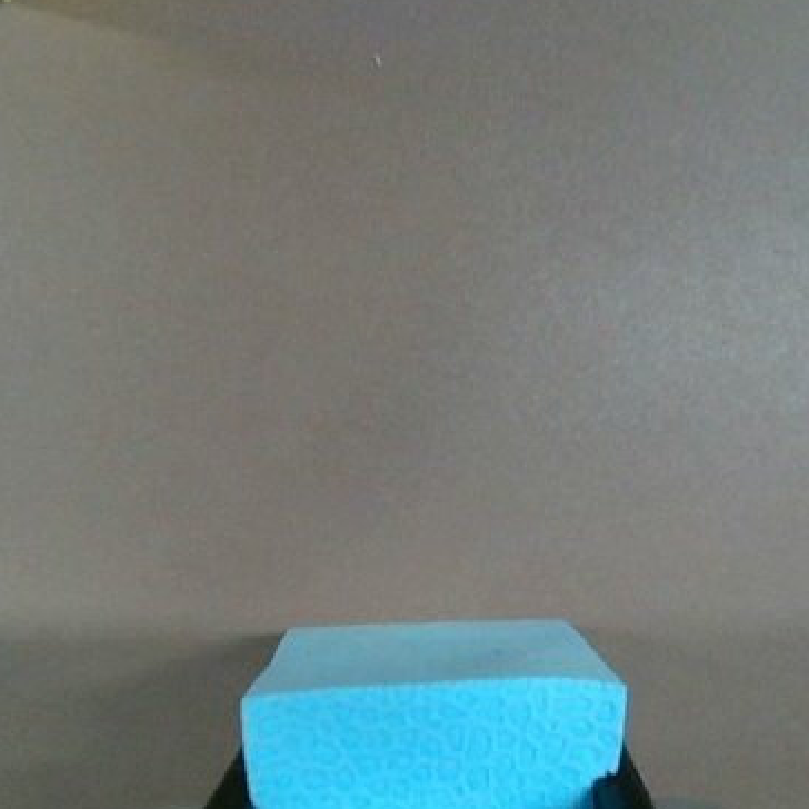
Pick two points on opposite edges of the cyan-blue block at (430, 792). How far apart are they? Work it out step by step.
True span: about 5.0 cm
Edges: (252, 792), (590, 792)
Apparent span = 590 - 252 = 338 px
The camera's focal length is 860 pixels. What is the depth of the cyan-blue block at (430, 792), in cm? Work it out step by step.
Depth = focal length * true span / apparent span = 860 * 5.0 / 338 = 12.7 cm
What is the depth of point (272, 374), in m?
0.209
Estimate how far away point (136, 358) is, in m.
0.206
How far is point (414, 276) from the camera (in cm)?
21.2
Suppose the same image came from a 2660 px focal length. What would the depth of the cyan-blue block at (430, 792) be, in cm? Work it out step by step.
Depth = focal length * true span / apparent span = 2660 * 5.0 / 338 = 39.3 cm
